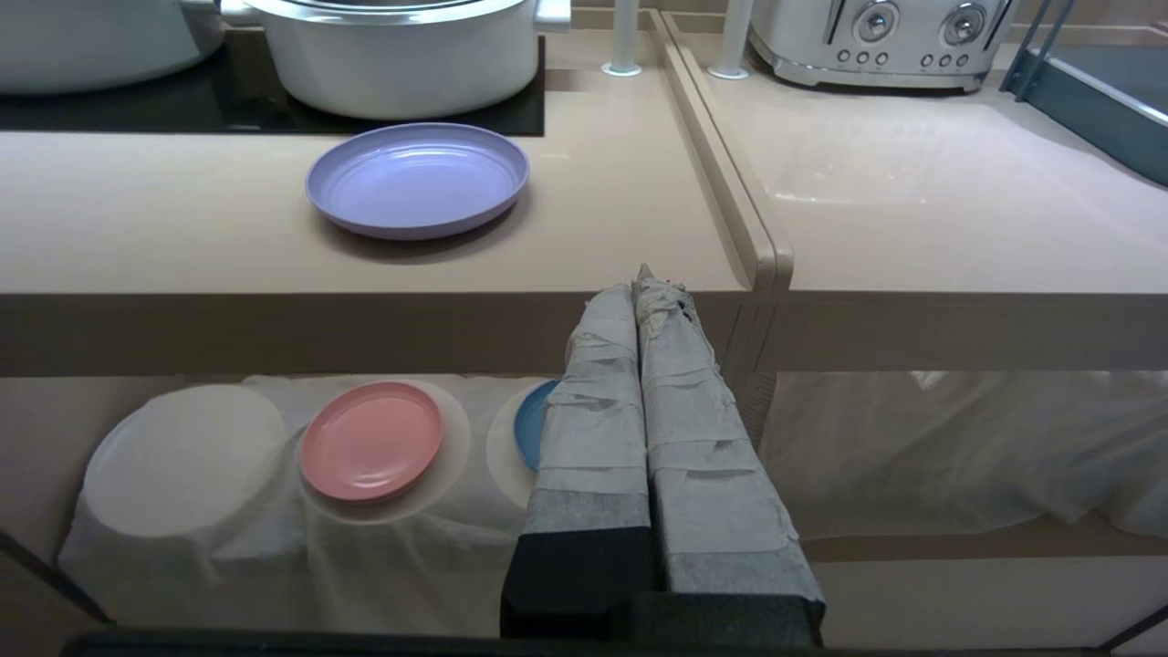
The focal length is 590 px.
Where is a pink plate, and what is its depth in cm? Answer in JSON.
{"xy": [371, 441], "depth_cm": 82.9}
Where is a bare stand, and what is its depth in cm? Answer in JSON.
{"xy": [182, 459], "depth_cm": 80.7}
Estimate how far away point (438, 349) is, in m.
0.482
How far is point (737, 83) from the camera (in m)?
0.785
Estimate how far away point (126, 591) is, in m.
0.781
